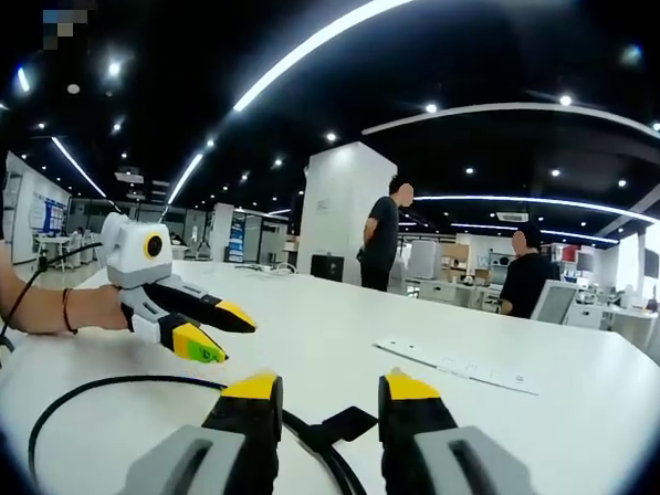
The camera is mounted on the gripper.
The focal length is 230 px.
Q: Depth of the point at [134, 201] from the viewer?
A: 4.82 m.
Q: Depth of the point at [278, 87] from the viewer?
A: 2.25 m.
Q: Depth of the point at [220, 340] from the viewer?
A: 0.31 m.
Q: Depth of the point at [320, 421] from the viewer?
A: 0.16 m.
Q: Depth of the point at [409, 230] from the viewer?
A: 5.35 m.
